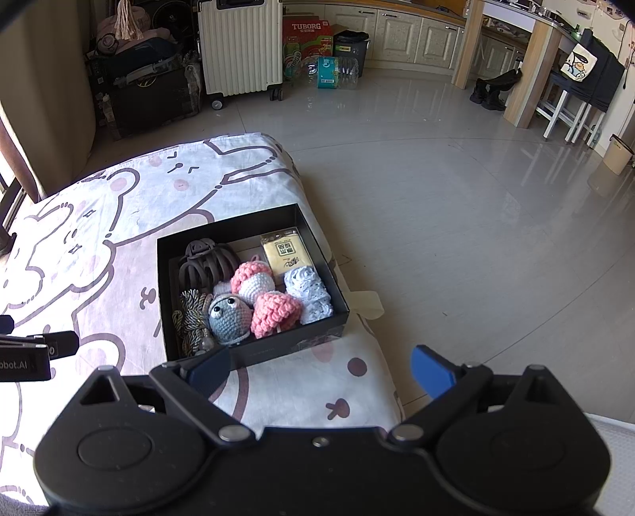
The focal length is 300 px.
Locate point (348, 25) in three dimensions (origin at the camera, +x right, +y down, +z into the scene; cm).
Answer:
(15.5, -152.2, 131.2)

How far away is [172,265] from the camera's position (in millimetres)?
367

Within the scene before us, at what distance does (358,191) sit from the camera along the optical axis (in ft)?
2.622

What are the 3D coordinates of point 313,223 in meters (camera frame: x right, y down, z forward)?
(-0.017, -0.092, 0.514)

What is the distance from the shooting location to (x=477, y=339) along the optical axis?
21.93 inches

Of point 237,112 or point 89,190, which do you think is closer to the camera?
point 89,190

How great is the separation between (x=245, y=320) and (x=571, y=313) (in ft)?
2.696

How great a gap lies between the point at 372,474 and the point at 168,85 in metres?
1.347

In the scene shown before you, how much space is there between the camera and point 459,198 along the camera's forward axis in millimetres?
822

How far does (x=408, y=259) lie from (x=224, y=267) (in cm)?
44.8

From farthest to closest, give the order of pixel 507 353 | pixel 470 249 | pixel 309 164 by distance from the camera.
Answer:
1. pixel 309 164
2. pixel 470 249
3. pixel 507 353

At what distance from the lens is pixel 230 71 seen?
3.292ft

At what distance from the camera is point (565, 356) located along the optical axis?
20.74 inches

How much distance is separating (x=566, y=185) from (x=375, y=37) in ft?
4.726

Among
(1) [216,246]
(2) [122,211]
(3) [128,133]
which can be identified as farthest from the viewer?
(3) [128,133]

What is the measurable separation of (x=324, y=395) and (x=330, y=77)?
1.415 meters

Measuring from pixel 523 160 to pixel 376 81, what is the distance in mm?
933

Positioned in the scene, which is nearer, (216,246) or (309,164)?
(216,246)

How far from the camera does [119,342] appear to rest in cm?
33.0

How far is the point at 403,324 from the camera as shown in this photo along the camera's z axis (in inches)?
22.50

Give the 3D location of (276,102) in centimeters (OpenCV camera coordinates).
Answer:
(-21.1, -78.0, 115.9)

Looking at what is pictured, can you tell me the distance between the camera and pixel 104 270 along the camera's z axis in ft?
1.290
